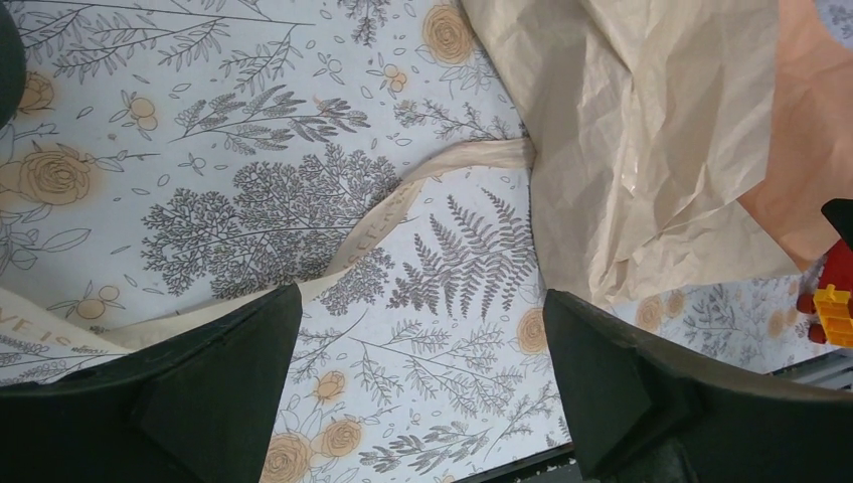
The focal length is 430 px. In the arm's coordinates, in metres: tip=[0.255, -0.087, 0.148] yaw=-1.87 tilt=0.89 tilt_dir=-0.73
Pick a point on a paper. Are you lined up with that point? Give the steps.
Paper: pixel (617, 121)
Going straight down, the gripper lands at: (323, 257)
Offset right in the picture ~ 0.173 m
Offset up in the picture ~ 0.088 m
Picture right, in the arm's axes = (cos(yaw), sin(yaw)) = (cos(-1.87), sin(-1.87)) = (-0.295, -0.956)
Picture up, in the arm's axes = (-sin(yaw), cos(yaw)) = (0.956, -0.295)
Move = offset right * picture right + offset up * picture up = 0.173 * (-0.295, -0.956) + 0.088 * (0.956, -0.295) = (0.033, -0.191) m
New position = tip + move = (0.255, -0.087) + (0.033, -0.191) = (0.288, -0.278) m
Length of the move = sqrt(0.033**2 + (-0.191)**2) = 0.194 m
Lined up (within 0.02 m)? 0.194 >= 0.02, so no
